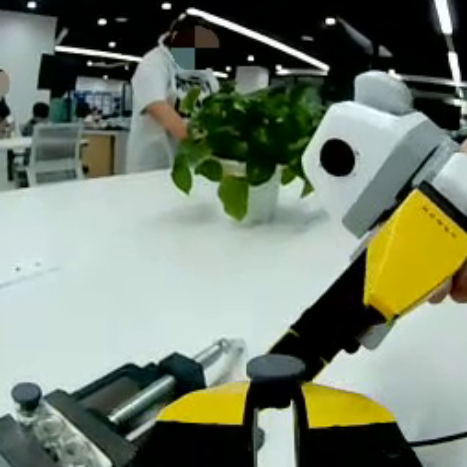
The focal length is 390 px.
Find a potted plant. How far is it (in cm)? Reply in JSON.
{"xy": [247, 140], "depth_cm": 73.6}
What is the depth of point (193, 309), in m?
0.43
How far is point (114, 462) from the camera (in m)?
0.16
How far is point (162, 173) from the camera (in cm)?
142.7
